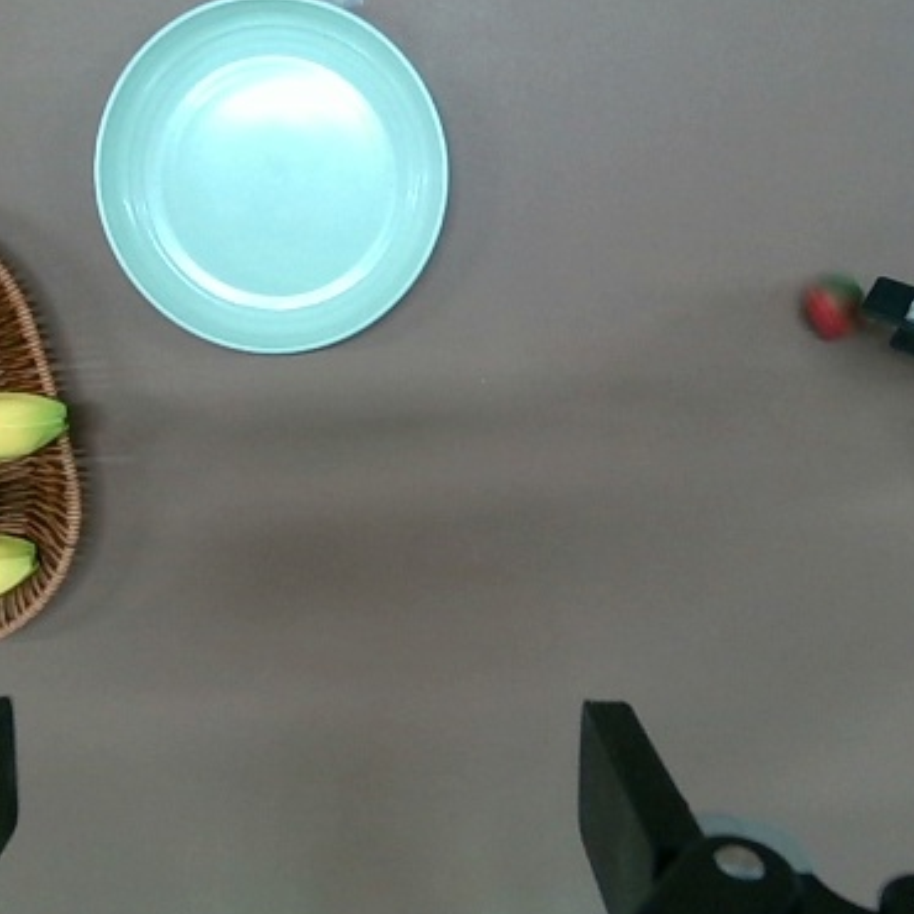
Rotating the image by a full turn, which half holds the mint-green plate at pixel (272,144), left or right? Left.
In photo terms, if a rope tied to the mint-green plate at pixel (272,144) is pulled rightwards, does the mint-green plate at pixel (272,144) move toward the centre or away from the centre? Toward the centre.
